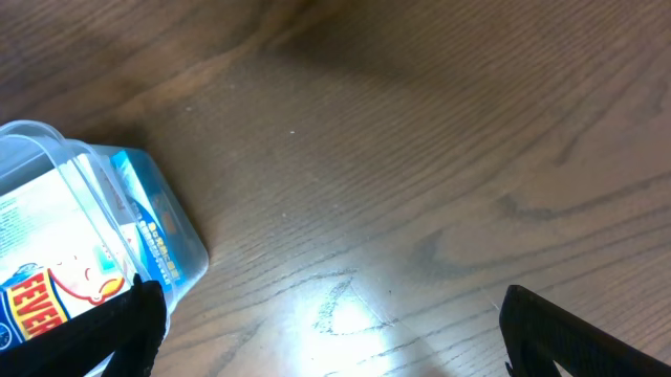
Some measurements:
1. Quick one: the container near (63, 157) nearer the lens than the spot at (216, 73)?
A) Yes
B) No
A)
